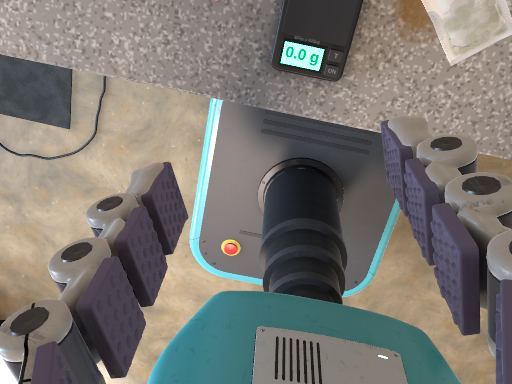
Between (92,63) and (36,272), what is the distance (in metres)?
1.37

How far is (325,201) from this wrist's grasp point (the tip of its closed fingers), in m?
0.83

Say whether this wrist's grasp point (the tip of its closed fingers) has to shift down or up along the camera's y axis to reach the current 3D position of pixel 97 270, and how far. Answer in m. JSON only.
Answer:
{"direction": "down", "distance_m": 0.017}

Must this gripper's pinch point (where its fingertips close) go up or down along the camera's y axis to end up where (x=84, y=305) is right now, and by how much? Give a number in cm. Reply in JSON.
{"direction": "down", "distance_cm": 2.3}

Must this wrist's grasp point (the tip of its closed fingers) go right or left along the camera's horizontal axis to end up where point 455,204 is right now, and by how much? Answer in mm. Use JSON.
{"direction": "right", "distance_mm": 36}

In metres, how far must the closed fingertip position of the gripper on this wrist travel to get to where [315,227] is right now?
0.73

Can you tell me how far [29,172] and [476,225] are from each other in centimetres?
148.6

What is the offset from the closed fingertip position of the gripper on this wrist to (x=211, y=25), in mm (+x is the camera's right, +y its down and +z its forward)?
(-41, -129, 226)

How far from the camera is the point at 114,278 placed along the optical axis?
0.11 meters

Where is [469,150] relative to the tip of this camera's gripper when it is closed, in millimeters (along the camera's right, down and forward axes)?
(46, -11, -27)

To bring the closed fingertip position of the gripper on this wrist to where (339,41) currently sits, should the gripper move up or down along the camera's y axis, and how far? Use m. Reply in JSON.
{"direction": "up", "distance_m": 0.111}

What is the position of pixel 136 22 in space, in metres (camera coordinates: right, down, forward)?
(-0.092, -0.131, 0.378)

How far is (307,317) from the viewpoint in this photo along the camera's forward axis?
2.010 feet

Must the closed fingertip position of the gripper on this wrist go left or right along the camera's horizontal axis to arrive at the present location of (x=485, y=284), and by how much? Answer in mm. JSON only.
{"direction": "right", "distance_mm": 41}

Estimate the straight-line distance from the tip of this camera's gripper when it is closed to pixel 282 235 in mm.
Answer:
729

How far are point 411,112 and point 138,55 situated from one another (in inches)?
8.85

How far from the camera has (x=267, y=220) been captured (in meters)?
0.95

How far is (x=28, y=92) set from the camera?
129.0cm

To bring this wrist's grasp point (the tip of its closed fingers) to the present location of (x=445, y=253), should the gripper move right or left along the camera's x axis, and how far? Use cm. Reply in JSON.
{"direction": "right", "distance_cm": 3.1}

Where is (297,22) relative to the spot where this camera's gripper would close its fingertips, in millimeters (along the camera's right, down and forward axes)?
(23, -123, 205)
